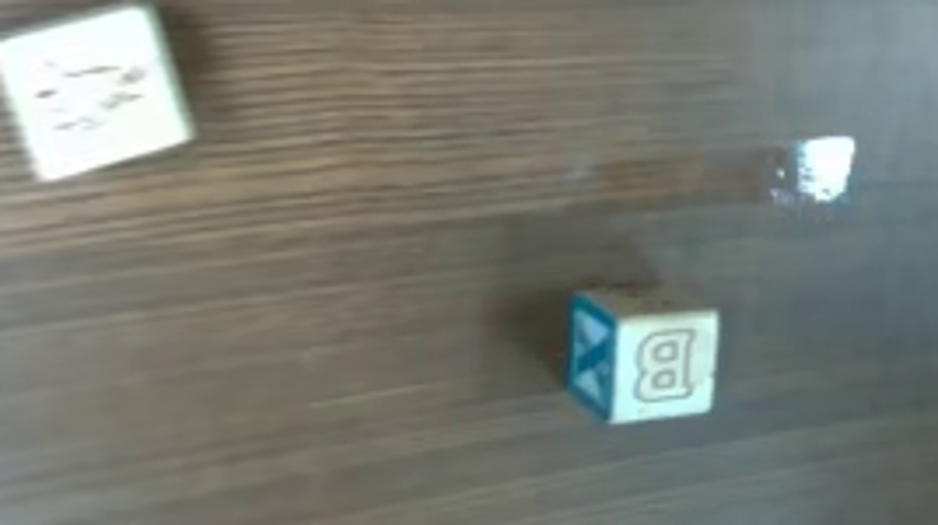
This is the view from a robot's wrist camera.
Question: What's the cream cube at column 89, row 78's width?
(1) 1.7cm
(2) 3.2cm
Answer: (2)

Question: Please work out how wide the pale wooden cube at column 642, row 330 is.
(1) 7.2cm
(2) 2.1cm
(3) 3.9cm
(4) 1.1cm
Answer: (3)

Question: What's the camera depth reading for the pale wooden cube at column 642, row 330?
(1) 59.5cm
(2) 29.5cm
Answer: (2)

